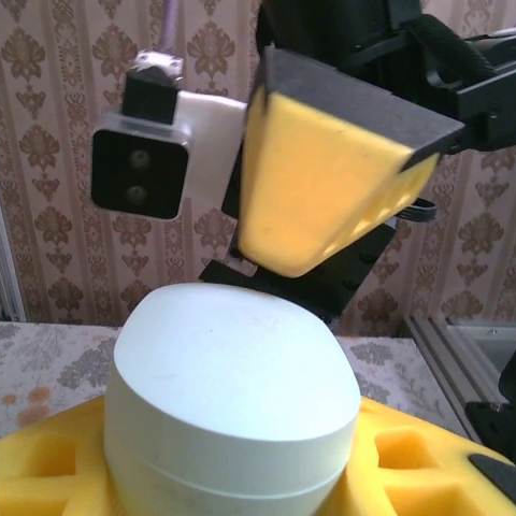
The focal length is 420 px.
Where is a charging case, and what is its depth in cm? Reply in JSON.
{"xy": [232, 400], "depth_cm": 5.5}
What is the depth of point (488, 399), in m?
0.539
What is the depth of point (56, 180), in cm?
69.5
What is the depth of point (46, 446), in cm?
6.7
